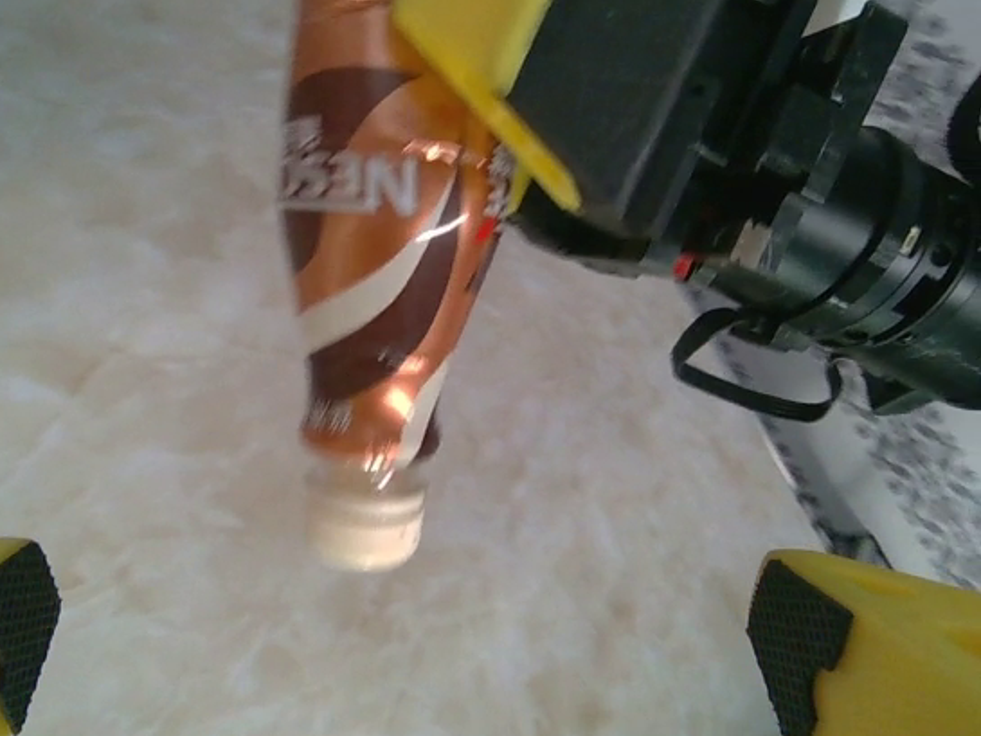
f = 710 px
### Give me the depth of the white cap at (360, 531).
18 cm.

### How far sideways must you move the gripper to be aligned with the white cap at (360, 531)?
Left 1 cm.

